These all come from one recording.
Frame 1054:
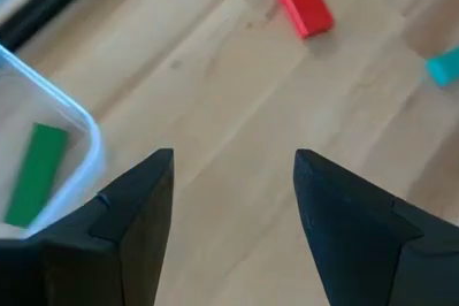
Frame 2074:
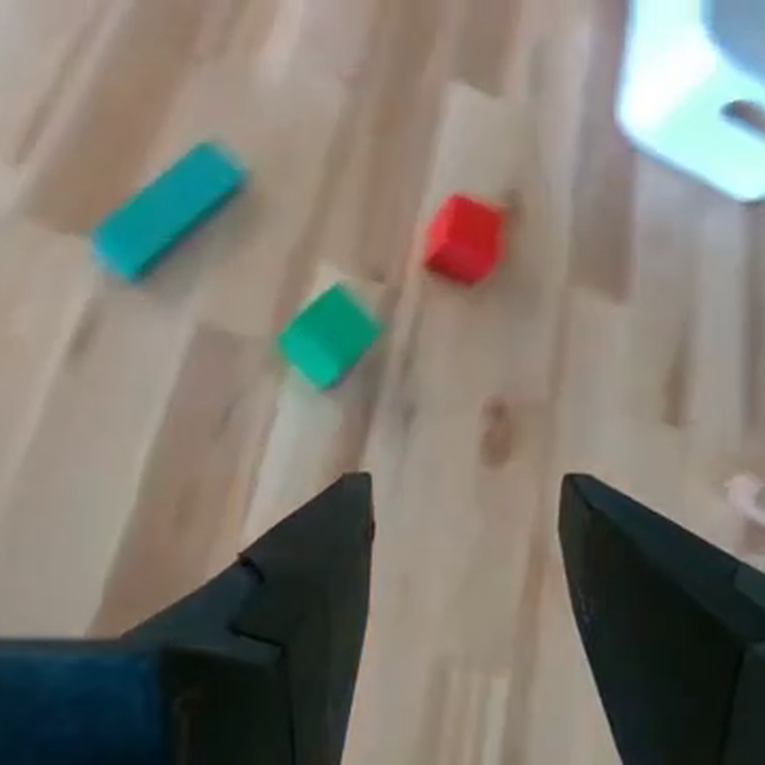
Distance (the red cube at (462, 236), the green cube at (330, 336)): 8.8 centimeters
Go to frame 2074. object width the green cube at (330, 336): 4.2 centimeters
